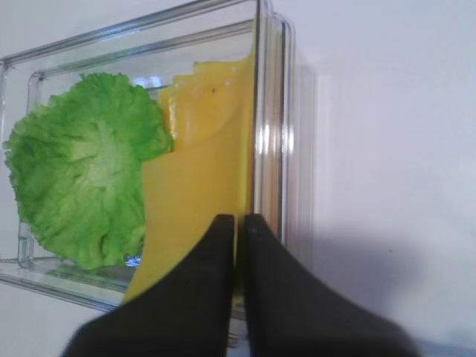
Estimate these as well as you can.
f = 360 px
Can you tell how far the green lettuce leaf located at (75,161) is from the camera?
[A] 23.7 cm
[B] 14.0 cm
A
